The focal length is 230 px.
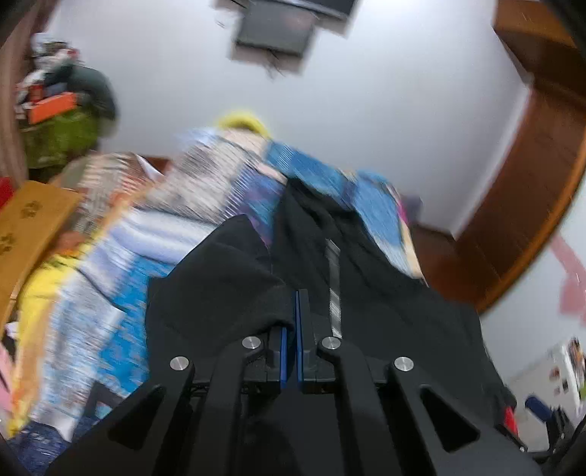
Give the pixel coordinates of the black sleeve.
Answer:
[215, 289]

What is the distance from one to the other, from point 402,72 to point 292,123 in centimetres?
76.7

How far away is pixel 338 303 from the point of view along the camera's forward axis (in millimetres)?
330

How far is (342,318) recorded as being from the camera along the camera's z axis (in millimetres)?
316

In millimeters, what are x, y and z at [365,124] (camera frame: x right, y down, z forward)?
(443, -695, 1257)

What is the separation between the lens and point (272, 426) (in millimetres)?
186

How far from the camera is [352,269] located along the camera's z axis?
34.4 cm

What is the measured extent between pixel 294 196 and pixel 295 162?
23.8 centimetres

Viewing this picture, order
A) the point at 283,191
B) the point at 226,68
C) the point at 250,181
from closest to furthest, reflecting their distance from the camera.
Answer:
the point at 283,191
the point at 250,181
the point at 226,68

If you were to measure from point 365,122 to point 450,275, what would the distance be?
1340 millimetres

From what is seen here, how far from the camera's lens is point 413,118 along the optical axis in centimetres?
122.5

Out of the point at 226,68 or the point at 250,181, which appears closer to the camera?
the point at 250,181

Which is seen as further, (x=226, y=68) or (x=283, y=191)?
(x=226, y=68)

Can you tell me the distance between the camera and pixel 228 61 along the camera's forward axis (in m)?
0.95

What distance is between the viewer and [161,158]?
0.71 metres

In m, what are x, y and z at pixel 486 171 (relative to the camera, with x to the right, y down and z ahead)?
(1.740, -0.604, 1.491)

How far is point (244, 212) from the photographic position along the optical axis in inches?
18.28

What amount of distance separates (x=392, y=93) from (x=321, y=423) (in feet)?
5.02
